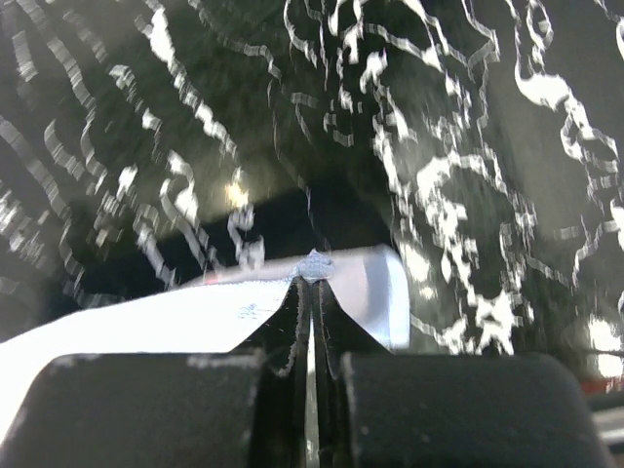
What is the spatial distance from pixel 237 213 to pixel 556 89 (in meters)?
0.22

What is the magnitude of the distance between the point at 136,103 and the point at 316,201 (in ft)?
0.45

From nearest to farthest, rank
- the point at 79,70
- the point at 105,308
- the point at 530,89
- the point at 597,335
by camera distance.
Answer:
the point at 530,89, the point at 79,70, the point at 597,335, the point at 105,308

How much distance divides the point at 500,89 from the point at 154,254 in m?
0.27

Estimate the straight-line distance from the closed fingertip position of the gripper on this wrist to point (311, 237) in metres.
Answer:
0.13

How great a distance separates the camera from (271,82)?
242 millimetres

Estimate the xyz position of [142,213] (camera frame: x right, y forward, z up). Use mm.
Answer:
(-129, 283, 19)

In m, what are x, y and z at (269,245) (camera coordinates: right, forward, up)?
(-0.034, 0.281, -0.005)

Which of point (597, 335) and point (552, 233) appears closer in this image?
point (552, 233)

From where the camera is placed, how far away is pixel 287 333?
91 mm

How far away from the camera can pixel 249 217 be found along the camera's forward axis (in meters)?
0.28

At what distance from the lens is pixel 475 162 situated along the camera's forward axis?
244 mm

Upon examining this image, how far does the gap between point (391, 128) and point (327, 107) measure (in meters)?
0.04

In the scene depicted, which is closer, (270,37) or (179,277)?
(270,37)

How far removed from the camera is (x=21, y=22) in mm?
246

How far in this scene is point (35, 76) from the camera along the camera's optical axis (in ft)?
0.84

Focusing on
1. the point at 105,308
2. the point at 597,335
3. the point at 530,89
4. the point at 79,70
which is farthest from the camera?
the point at 105,308

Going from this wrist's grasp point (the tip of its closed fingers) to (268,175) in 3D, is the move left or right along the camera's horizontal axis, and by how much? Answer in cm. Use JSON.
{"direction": "left", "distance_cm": 3.1}

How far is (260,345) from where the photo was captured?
8.4 centimetres

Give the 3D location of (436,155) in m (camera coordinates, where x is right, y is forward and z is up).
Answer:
(0.078, 0.246, 0.053)

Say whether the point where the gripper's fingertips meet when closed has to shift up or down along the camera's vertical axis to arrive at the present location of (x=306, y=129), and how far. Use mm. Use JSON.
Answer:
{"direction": "up", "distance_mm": 91}

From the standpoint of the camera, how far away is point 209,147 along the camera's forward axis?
0.856ft

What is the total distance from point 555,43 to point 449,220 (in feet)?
0.39

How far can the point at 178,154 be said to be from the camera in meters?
0.27

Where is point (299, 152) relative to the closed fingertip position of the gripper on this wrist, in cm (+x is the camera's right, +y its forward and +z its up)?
(-0.9, 10.6, 7.6)

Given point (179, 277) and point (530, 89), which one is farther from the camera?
point (179, 277)

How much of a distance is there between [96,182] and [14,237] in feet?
0.31
